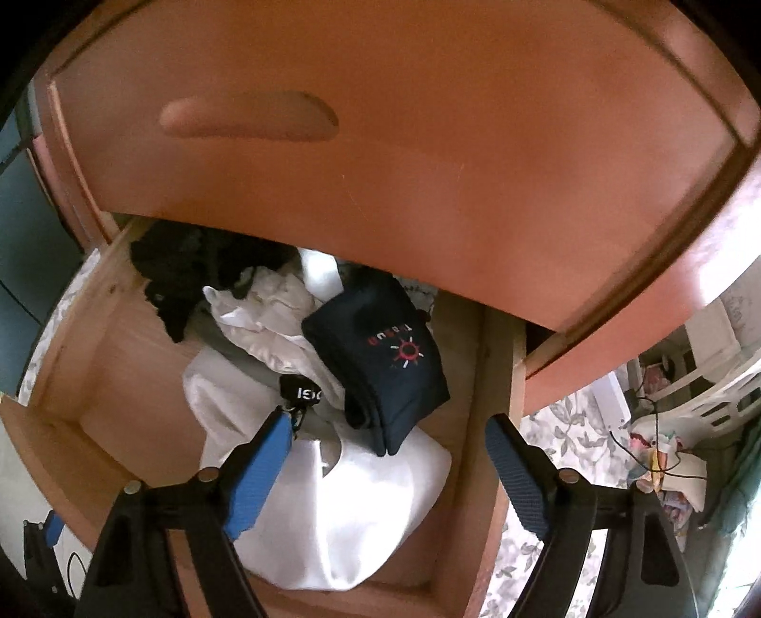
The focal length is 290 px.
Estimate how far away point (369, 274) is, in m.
0.191
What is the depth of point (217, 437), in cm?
11.6
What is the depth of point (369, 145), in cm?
8.9
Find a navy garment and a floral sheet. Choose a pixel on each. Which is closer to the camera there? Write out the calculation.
Navy garment: pixel (368, 335), depth: about 16.1 cm
Floral sheet: pixel (569, 430), depth: about 40.3 cm
Compare the depths: 16.1 < 40.3
Answer: navy garment
